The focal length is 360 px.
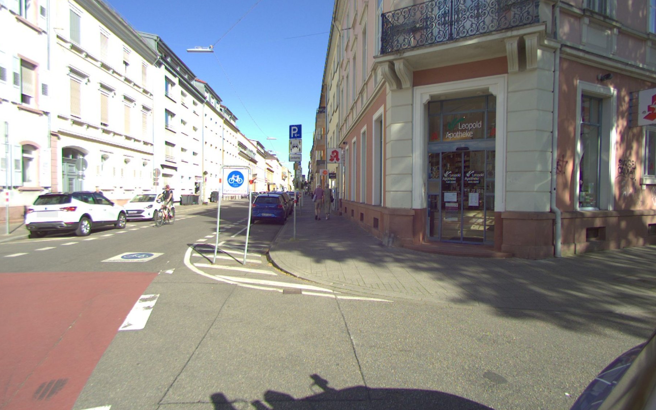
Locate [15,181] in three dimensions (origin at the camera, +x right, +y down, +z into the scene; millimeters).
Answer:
(-13486, -960, 15134)

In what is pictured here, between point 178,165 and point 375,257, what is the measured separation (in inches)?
1207

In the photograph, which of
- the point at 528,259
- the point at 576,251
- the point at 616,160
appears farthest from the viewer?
the point at 616,160

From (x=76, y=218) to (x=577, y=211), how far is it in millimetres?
14386

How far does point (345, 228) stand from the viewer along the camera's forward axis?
43.2ft

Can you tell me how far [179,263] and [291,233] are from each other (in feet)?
16.9

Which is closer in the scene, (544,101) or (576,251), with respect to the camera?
(544,101)

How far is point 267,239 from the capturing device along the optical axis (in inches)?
480

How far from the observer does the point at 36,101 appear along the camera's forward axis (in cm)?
1647

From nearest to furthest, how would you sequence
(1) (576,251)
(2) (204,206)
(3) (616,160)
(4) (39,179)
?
(1) (576,251) → (3) (616,160) → (4) (39,179) → (2) (204,206)

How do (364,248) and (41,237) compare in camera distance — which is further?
(41,237)

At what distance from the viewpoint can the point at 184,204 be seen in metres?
34.5

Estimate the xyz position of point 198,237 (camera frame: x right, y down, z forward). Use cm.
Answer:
(-439, 106, 1210)

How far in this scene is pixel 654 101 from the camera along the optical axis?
8.61m

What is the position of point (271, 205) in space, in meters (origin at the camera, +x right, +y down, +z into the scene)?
(-2.73, 0.03, 17.33)

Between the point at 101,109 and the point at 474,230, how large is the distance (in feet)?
73.3

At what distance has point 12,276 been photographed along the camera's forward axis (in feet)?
20.2

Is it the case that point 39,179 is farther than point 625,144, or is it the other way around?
point 39,179

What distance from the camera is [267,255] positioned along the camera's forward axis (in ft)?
29.8

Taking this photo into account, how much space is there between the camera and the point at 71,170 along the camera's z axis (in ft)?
63.6

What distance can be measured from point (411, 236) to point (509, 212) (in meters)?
2.16

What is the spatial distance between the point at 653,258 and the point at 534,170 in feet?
9.87

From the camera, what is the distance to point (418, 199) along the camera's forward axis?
8.62m
